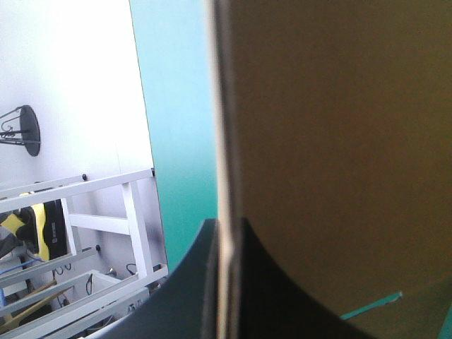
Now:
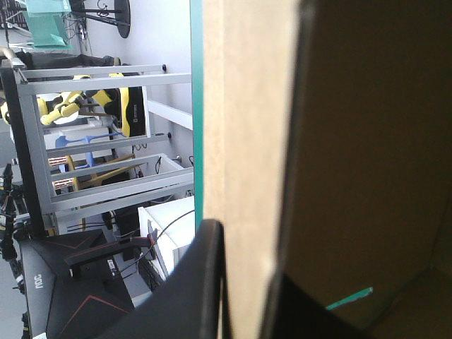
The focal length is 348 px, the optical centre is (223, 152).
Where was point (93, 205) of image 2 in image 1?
out of view
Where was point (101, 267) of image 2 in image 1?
out of view
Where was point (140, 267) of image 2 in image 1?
out of view
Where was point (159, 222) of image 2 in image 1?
out of view
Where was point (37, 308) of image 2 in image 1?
out of view
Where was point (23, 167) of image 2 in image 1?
out of view
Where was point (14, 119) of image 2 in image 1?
out of view
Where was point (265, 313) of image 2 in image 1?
on the gripper
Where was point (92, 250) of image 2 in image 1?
out of view
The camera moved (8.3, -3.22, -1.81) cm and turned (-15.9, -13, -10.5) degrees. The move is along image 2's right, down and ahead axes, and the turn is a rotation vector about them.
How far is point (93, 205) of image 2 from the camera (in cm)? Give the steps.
In image 1: out of view, so can't triangulate
Depth by eye ≈ 171.6 cm
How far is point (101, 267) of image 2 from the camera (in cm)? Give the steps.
In image 1: out of view, so can't triangulate
Depth by eye ≈ 135.4 cm
